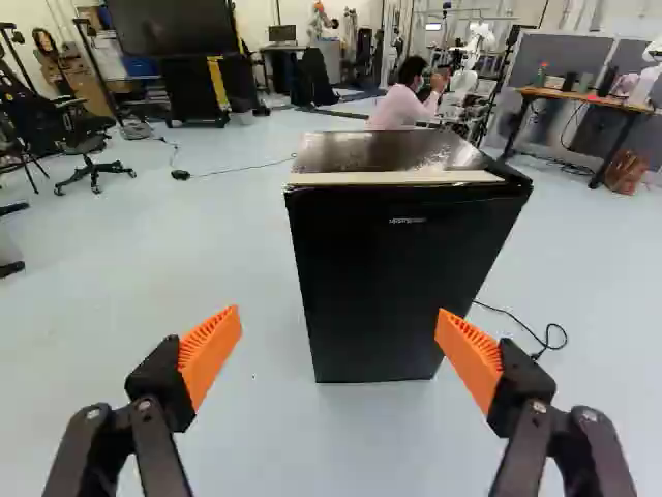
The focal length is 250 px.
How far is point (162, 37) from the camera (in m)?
2.895
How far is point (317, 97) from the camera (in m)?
5.208
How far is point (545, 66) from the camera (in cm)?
233.0
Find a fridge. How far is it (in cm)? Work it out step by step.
Location: (393, 268)
Edge pixels: (295, 259), (501, 249)
Size in the image = √((501 − 295)² + (259 − 249)²) = 206 px
True size ≈ 45.6 cm
Depth = focal length × true size / size in the image = 250 × 45.6 / 206 = 55.3 cm
